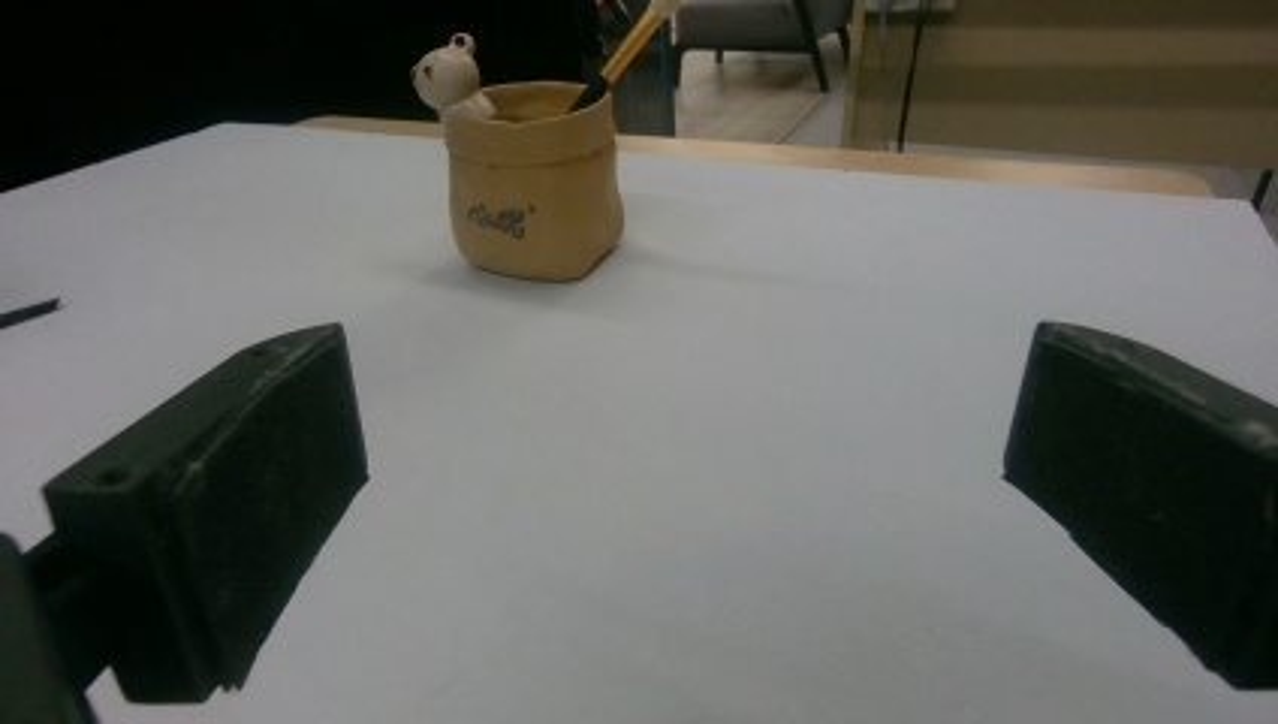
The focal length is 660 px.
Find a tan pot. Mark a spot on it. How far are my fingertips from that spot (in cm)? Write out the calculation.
Where the fingertips would meet: pixel (689, 412), depth ≈ 11.2 cm
Tan pot: pixel (535, 200), depth ≈ 28.9 cm
Forward = object depth − fingertip depth = 28.9 − 11.2 = 17.7 cm
Right of the fingertips ≈ -5.4 cm
Down from the fingertips ≈ -8.0 cm
Straight-line distance = √(forward² + right² + down²) = √(17.7² + (-5.4)² + (-8.0)²) = 20.2 cm
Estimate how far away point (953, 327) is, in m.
0.254
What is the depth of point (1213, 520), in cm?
6.5
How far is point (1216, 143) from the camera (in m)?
1.214
